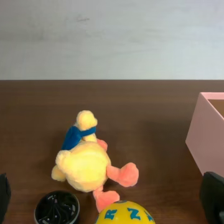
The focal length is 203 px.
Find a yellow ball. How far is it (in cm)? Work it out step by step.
Position in the image: (124, 213)
Edge pixels: (100, 212), (147, 212)
Apparent size = 147 - 100 = 47 px
Real size ~ 4.6 cm
Depth = focal length * real size / apparent size = 203 * 4.6 / 47 = 19.9 cm
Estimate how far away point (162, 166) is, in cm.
32.3
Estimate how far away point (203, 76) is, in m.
0.629
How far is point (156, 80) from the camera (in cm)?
62.9
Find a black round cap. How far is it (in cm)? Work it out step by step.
Position in the image: (56, 208)
Edge pixels: (36, 207), (79, 207)
Apparent size = 79 - 36 = 43 px
Real size ~ 5.0 cm
Depth = focal length * real size / apparent size = 203 * 5.0 / 43 = 23.6 cm
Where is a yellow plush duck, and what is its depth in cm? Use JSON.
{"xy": [84, 163], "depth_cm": 25.7}
